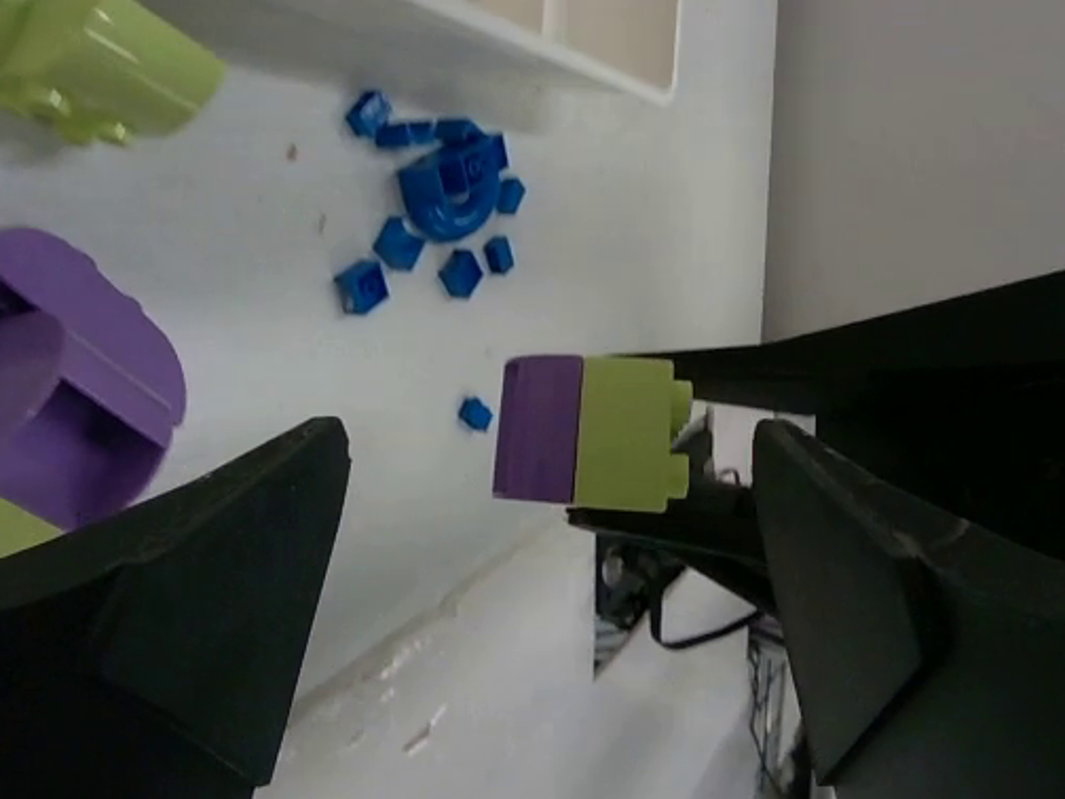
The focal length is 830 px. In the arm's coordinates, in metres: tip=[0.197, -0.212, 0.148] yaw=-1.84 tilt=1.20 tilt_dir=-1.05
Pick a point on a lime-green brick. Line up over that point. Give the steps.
Lime-green brick: pixel (632, 409)
Spot straight below the gripper: (164, 373)
Error right in the picture ≈ 0.031 m
Error up in the picture ≈ -0.002 m
Picture right, in the arm's axes = (cos(yaw), sin(yaw)) = (cos(-1.84), sin(-1.84)) = (-0.266, -0.964)
Picture up, in the arm's axes = (-sin(yaw), cos(yaw)) = (0.964, -0.266)
Move = error right × picture right + error up × picture up = 0.031 × (-0.266, -0.964) + (-0.002) × (0.964, -0.266) = (-0.010, -0.029) m
Goal = tip + move = (0.197, -0.212) + (-0.010, -0.029) = (0.187, -0.241) m
Distance to move = √((-0.010)² + (-0.029)²) = 0.031 m
Lined up to begin with (within 0.02 m)? 0.031 ≥ 0.02, so no
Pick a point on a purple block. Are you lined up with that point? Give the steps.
Purple block: pixel (542, 383)
Spot straight below the gripper: (164, 373)
Error right in the picture ≈ 0.023 m
Error up in the picture ≈ 0.003 m
Picture right, in the arm's axes = (cos(yaw), sin(yaw)) = (cos(-1.84), sin(-1.84)) = (-0.266, -0.964)
Picture up, in the arm's axes = (-sin(yaw), cos(yaw)) = (0.964, -0.266)
Move = error right × picture right + error up × picture up = 0.023 × (-0.266, -0.964) + 0.003 × (0.964, -0.266) = (-0.003, -0.023) m
Goal = tip + move = (0.197, -0.212) + (-0.003, -0.023) = (0.194, -0.235) m
Distance to move = √((-0.003)² + (-0.023)²) = 0.023 m
Lined up (within 0.02 m)? 0.023 ≥ 0.02, so no
